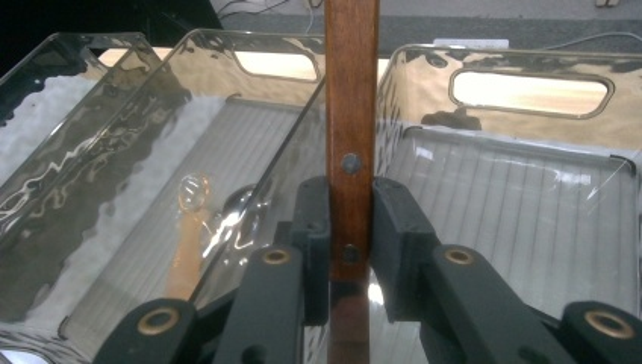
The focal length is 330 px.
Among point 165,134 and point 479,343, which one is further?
point 165,134

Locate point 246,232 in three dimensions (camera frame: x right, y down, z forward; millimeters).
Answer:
(-39, 26, 173)

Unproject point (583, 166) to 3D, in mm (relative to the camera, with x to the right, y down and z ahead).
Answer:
(174, -11, 215)

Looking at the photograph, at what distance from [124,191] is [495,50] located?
11.19 inches

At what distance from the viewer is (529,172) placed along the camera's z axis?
222 millimetres

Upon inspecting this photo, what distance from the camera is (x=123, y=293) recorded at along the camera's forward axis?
9.81 inches

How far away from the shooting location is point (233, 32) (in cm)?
26.7

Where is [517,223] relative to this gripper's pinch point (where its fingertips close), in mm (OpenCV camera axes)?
(116, 17, 94)

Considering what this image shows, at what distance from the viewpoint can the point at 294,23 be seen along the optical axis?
60.38 inches

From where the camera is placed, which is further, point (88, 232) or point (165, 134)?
point (165, 134)

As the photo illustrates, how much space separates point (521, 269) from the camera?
192 mm

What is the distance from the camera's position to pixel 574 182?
0.695ft

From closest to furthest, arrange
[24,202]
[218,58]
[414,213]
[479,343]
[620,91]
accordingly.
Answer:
[479,343] → [414,213] → [620,91] → [24,202] → [218,58]

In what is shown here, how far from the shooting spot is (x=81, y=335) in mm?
239

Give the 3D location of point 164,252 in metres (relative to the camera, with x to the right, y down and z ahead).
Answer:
(-0.124, 0.055, 0.260)

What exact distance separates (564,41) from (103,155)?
4.539ft

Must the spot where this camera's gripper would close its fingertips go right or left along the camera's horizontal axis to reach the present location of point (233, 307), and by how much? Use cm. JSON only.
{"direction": "left", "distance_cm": 2.4}

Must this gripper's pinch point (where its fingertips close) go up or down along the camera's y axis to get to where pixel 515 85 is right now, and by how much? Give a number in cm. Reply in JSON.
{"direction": "up", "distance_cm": 6.8}

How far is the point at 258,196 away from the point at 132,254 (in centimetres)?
16.0

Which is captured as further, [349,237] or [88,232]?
[88,232]

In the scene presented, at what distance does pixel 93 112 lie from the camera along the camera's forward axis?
0.28m

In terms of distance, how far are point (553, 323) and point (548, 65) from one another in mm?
174

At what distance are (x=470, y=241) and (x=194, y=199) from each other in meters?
0.21

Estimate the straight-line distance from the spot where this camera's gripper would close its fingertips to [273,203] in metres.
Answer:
0.09

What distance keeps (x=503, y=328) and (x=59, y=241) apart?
11.03 inches

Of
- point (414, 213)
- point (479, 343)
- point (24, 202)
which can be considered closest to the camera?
point (479, 343)

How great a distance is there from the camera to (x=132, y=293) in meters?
0.25
